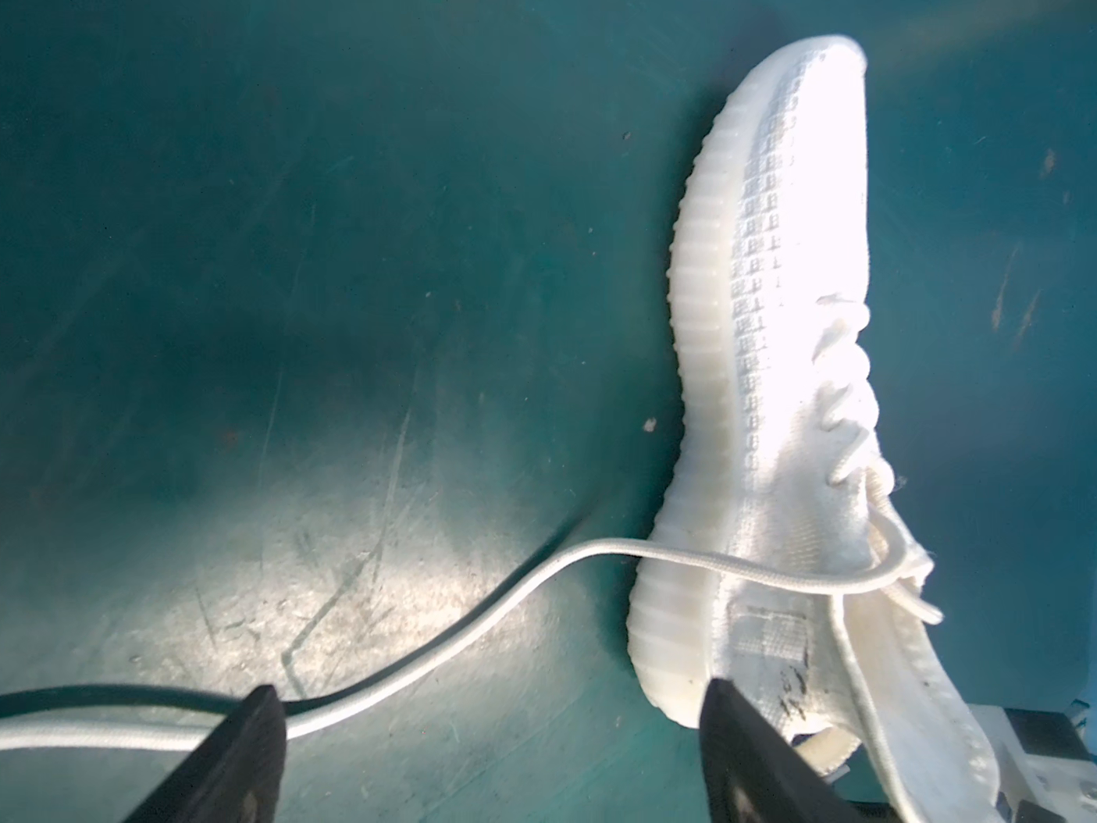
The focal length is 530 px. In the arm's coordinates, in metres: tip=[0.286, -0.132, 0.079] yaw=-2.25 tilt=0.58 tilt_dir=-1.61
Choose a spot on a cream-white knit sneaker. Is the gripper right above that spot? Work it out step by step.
Cream-white knit sneaker: pixel (783, 372)
Going straight down, the gripper lands at: (372, 548)
Gap right in the picture ~ 0.123 m
Gap up in the picture ~ 0.047 m
Picture right, in the arm's axes = (cos(yaw), sin(yaw)) = (cos(-2.25), sin(-2.25)) = (-0.628, -0.778)
Picture up, in the arm's axes = (-sin(yaw), cos(yaw)) = (0.778, -0.628)
Move = gap right * picture right + gap up * picture up = 0.123 * (-0.628, -0.778) + 0.047 * (0.778, -0.628) = (-0.041, -0.125) m
Target = tip + move = (0.286, -0.132) + (-0.041, -0.125) = (0.245, -0.257) m
Length of the move = sqrt((-0.041)**2 + (-0.125)**2) = 0.132 m
Lined up (within 0.02 m)? 0.132 >= 0.02, so no
